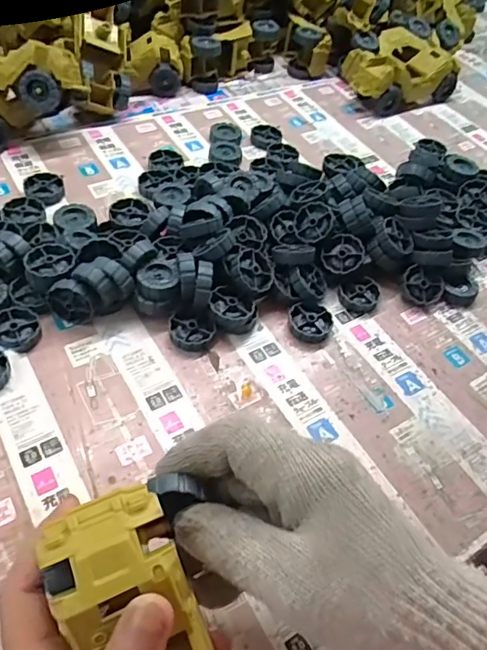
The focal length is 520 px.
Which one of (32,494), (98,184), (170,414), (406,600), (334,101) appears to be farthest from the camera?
(334,101)

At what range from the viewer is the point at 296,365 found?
441 millimetres

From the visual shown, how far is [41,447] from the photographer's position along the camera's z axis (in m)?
0.368

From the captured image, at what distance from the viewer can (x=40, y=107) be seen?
1.789 feet

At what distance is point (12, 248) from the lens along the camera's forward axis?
43.6cm

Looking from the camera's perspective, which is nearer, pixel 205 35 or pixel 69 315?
pixel 69 315

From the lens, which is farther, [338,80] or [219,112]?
[338,80]

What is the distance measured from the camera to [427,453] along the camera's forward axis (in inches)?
15.84

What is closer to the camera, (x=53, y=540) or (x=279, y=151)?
(x=53, y=540)

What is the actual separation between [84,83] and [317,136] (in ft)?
0.945

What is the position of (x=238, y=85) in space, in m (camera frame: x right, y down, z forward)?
(-0.008, -0.332, 0.722)

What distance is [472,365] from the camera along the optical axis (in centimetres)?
46.1

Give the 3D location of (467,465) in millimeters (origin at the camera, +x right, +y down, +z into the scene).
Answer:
(172, 108, 399)

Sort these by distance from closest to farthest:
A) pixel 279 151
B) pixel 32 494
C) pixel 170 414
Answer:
pixel 32 494, pixel 170 414, pixel 279 151

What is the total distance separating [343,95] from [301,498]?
674 mm

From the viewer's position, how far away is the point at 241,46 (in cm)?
70.4

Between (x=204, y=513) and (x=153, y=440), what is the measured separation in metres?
0.140

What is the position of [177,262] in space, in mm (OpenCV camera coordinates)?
(-56, -53, 442)

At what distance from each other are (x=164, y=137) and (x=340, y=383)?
1.254 feet

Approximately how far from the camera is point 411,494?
0.380 meters

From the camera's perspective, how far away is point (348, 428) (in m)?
0.407

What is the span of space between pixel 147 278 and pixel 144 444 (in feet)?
0.459

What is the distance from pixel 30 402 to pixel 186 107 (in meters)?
0.456
